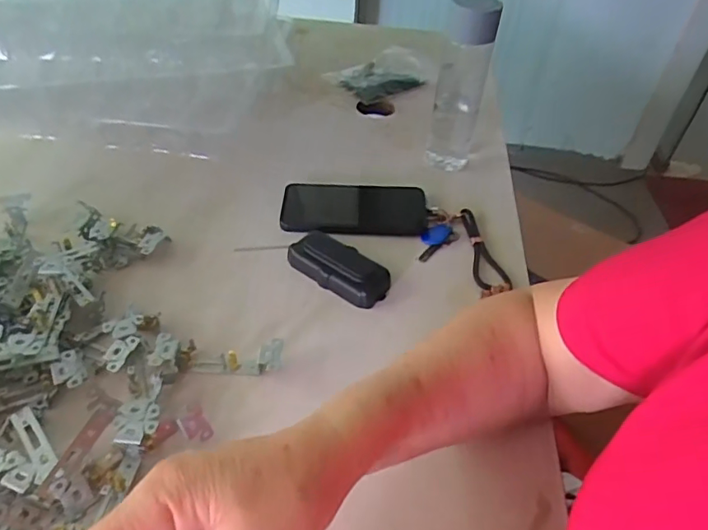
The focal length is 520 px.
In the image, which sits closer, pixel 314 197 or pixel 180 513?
pixel 180 513

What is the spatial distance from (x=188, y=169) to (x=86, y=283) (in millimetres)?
162

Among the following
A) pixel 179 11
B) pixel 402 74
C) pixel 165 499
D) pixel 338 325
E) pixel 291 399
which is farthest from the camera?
pixel 402 74

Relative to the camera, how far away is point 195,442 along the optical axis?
39.4cm

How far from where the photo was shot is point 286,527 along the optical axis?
0.229 metres

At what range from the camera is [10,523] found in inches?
13.41

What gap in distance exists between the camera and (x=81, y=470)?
369 mm

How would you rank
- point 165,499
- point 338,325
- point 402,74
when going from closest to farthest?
point 165,499, point 338,325, point 402,74

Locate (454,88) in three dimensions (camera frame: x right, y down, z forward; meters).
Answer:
(0.133, -0.235, 0.695)

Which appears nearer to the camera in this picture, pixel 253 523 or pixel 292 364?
pixel 253 523

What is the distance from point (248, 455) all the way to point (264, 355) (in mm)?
199

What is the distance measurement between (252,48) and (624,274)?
0.455 metres

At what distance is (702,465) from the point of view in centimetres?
22.6

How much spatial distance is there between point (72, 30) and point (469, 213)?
1.547ft

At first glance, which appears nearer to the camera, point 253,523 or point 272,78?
point 253,523

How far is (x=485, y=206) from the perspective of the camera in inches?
25.23

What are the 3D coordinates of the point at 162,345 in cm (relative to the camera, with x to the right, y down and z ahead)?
(-16.1, 6.7, 43.9)

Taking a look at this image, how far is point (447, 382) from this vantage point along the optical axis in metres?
0.328

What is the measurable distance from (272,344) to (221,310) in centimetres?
7.5

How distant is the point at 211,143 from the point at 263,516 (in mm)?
456

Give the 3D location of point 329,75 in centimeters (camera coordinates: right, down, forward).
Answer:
(-4.1, -32.4, 89.2)

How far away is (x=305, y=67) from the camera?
0.819 meters

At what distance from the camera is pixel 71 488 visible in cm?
35.0
